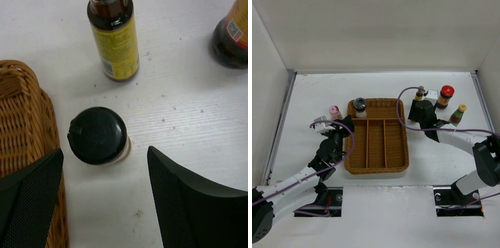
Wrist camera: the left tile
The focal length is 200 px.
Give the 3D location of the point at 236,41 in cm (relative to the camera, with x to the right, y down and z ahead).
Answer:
(11.0, -8.1, 20.5)

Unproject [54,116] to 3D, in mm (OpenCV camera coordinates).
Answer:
(-87, -9, 249)

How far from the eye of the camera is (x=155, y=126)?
24.2cm

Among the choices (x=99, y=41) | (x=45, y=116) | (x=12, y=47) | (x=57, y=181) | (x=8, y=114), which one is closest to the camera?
(x=57, y=181)

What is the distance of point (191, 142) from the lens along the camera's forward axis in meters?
0.235

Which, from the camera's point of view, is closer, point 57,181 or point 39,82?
point 57,181

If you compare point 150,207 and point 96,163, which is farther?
point 150,207

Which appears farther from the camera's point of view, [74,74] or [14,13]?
[14,13]

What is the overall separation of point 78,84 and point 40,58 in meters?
0.068

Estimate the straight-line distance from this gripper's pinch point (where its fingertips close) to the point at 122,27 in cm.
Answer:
9.7

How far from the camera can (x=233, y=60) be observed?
0.746 feet

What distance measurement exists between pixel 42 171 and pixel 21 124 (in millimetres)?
167

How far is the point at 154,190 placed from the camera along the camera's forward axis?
0.127 meters

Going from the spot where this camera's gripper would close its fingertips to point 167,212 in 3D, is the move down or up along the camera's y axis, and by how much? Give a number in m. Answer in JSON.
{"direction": "down", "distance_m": 0.022}

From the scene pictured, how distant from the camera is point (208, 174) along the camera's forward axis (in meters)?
0.228

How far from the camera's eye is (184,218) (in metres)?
0.075

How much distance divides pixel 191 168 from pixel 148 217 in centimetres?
7.2

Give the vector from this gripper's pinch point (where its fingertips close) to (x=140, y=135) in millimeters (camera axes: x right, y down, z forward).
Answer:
(34, -7, 92)

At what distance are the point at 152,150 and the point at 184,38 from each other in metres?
0.183

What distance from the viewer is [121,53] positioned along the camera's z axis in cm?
18.9

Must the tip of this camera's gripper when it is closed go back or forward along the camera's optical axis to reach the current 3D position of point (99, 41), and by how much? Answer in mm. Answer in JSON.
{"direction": "forward", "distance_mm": 28}

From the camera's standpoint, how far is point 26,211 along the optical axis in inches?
3.32

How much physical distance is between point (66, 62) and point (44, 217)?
210 millimetres

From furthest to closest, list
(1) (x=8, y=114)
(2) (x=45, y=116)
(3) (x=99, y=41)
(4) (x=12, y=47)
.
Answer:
1. (4) (x=12, y=47)
2. (1) (x=8, y=114)
3. (2) (x=45, y=116)
4. (3) (x=99, y=41)

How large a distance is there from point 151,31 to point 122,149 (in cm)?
19.0

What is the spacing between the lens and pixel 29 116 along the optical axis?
0.631 feet

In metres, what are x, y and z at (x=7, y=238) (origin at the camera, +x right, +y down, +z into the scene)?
(-0.042, 0.041, 0.069)
